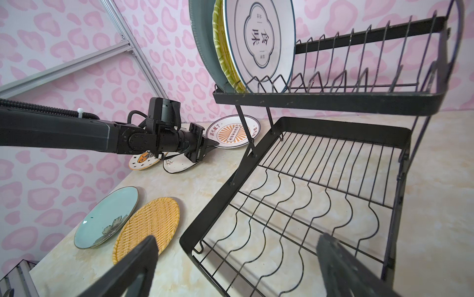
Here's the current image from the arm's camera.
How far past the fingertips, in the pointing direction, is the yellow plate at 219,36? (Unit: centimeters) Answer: roughly 22 centimeters
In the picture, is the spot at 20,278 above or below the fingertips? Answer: below
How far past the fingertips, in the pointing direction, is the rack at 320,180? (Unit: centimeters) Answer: roughly 23 centimeters
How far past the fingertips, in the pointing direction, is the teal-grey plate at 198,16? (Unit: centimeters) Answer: roughly 22 centimeters
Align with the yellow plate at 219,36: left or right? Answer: left
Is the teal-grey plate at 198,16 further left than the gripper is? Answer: yes
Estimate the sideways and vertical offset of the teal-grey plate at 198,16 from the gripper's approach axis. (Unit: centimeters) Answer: left by 5 centimeters / up by 14 centimeters
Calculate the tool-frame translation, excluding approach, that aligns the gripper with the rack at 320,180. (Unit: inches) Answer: right by 7 inches / down by 5 inches
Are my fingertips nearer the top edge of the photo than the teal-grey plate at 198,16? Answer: no
